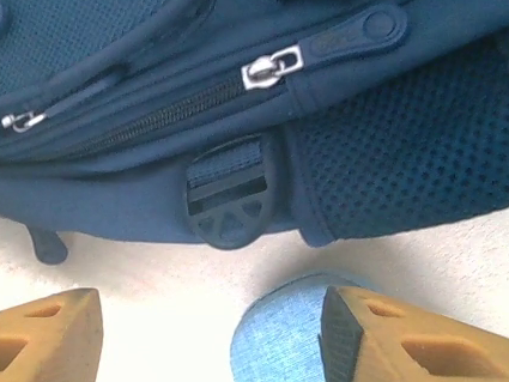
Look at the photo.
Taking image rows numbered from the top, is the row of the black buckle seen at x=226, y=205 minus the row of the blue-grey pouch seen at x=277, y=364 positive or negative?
Negative
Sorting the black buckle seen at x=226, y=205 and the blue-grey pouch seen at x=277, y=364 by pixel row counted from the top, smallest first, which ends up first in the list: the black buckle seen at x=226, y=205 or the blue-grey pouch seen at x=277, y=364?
The black buckle
